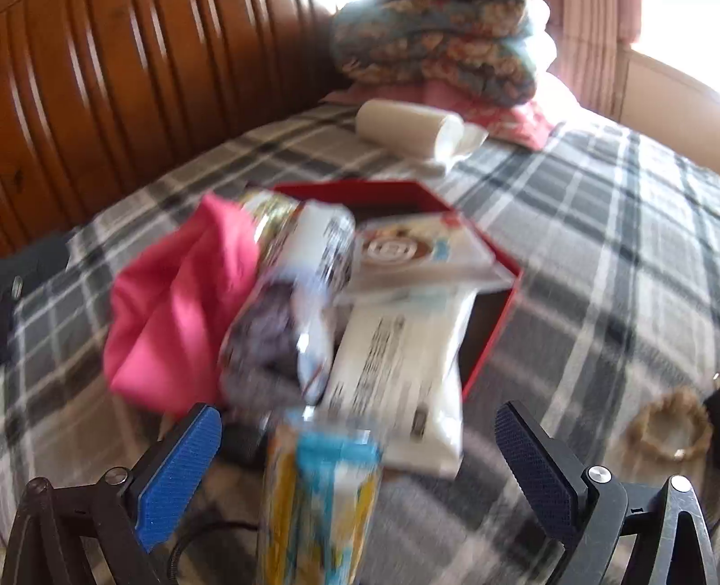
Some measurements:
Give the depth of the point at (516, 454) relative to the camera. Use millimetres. 74 mm
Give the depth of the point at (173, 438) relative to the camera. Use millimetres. 66 mm
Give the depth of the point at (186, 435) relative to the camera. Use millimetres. 69 mm
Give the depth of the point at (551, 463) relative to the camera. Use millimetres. 56 mm
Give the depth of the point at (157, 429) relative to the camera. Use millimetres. 172 mm
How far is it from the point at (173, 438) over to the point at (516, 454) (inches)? 4.3 in
